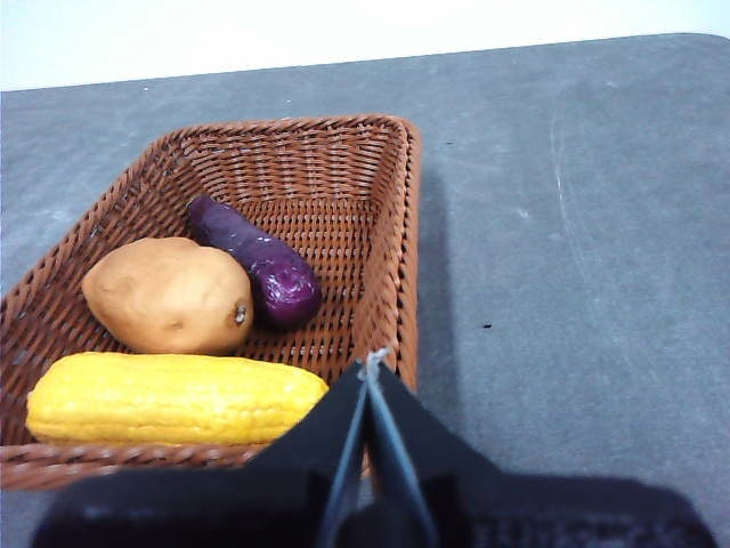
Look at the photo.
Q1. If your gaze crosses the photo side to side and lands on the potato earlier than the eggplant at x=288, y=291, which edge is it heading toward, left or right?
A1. right

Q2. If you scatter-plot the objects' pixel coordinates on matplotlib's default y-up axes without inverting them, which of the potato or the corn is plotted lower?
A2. the potato

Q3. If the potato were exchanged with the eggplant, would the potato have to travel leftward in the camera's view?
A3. no

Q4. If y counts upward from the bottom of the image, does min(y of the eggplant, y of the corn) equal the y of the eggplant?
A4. no

